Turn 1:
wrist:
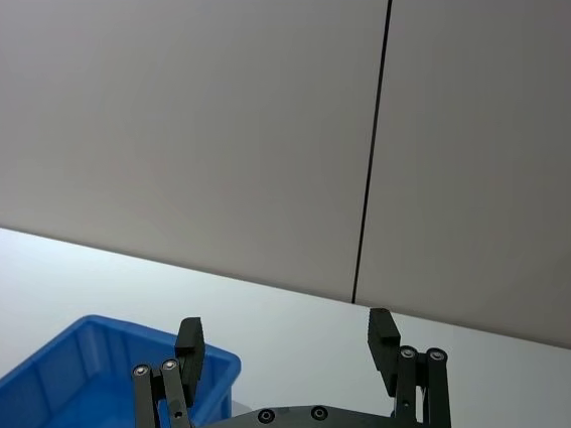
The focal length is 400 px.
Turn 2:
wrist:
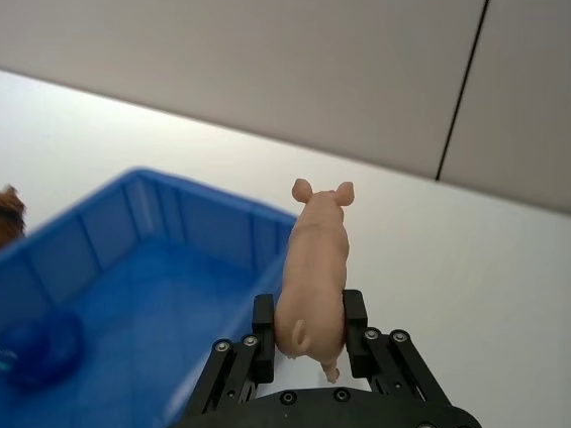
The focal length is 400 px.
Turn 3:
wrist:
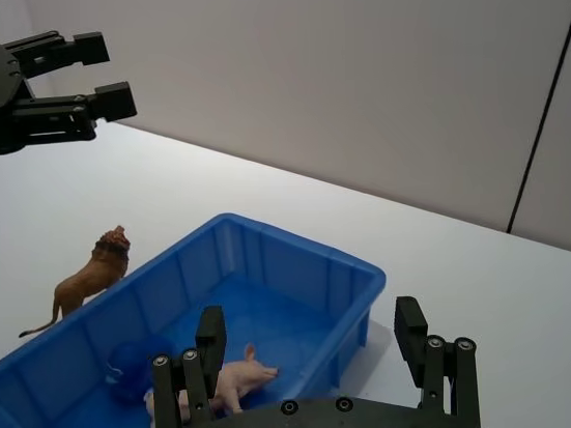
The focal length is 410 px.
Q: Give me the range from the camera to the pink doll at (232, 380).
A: approx. 0.296 m
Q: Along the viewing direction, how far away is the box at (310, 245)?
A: approx. 0.359 m
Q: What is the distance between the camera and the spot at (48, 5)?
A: approx. 0.799 m
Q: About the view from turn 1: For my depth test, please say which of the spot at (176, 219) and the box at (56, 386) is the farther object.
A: the spot at (176, 219)
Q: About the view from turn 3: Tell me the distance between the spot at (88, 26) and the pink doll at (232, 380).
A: approx. 0.733 m
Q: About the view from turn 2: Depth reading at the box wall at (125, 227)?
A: approx. 0.359 m
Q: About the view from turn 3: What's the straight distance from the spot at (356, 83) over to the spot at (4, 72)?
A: approx. 0.388 m
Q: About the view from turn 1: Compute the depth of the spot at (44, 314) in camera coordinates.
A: approx. 0.505 m
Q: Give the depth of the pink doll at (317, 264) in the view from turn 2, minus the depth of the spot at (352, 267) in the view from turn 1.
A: -0.375 m
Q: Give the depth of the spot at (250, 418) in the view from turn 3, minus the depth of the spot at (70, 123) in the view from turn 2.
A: -0.478 m
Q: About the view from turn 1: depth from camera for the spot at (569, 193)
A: approx. 0.428 m
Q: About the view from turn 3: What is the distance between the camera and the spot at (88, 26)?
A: approx. 0.757 m
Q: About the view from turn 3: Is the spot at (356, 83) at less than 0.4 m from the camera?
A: nope
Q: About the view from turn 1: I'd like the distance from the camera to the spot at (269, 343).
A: approx. 0.476 m
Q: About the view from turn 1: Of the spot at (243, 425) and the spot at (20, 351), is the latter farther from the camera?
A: yep
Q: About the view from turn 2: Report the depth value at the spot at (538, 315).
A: approx. 0.323 m
